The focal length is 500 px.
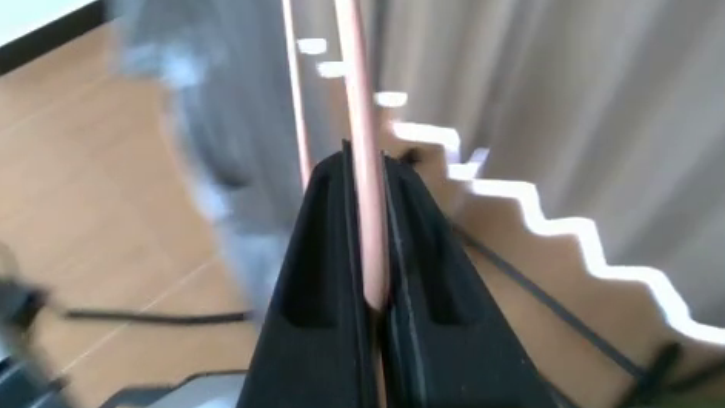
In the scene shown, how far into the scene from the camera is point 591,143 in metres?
1.033

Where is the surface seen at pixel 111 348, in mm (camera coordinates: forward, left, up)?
(1033, 533, -309)

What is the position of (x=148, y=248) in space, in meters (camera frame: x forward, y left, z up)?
(1.152, 0.504, -0.106)

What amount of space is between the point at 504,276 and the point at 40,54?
151.6cm

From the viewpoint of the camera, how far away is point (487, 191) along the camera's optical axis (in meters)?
1.256

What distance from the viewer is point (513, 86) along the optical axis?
105.3 centimetres

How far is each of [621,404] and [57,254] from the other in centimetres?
126.4

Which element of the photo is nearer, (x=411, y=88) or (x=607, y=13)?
(x=607, y=13)

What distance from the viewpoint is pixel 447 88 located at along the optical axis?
46.31 inches

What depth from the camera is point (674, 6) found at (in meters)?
0.756

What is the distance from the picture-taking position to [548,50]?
3.078ft

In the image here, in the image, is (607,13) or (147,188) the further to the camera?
(147,188)

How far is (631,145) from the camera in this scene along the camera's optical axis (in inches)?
38.49

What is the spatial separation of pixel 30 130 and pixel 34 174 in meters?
0.166

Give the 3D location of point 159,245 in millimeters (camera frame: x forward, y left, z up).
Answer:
(1156, 479, -99)

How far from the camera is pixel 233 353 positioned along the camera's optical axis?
102.9cm

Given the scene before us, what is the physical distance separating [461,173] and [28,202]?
110.8 centimetres

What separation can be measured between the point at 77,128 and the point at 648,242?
1.456m

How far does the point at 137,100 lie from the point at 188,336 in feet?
2.373

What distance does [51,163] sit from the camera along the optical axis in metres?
1.278
